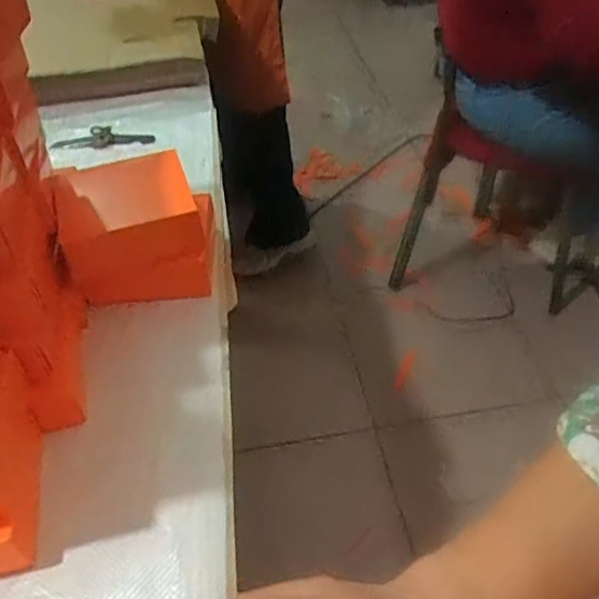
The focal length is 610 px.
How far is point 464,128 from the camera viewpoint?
3.674 ft

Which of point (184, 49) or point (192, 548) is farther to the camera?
point (184, 49)

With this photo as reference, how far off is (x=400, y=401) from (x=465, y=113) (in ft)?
1.835

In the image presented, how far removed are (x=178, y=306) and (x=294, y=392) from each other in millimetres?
729

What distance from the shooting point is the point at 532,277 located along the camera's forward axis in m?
1.434

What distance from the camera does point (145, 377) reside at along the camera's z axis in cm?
55.0

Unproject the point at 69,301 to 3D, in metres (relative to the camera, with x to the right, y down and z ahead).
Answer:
(-0.214, 0.002, 0.565)

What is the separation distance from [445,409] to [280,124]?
0.688m

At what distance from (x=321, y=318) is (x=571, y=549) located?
1.057m

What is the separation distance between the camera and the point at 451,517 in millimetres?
1087

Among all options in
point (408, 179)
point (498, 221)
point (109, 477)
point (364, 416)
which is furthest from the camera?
point (408, 179)

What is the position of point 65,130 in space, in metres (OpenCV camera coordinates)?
(-0.322, -0.232, 0.833)

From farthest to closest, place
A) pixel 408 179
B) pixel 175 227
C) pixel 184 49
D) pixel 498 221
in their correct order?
1. pixel 408 179
2. pixel 498 221
3. pixel 184 49
4. pixel 175 227

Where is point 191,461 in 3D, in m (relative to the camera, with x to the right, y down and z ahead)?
(-0.087, 0.130, 0.487)

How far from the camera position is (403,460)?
116.2 centimetres

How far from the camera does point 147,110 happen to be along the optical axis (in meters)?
0.805

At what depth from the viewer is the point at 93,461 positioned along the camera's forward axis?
1.610 feet

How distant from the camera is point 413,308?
4.830ft

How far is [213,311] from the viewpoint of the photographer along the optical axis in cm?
59.4

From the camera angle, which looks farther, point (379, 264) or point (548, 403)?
point (379, 264)

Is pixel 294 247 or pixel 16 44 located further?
pixel 294 247

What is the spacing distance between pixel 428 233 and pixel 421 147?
319 mm

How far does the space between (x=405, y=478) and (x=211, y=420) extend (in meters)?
0.719
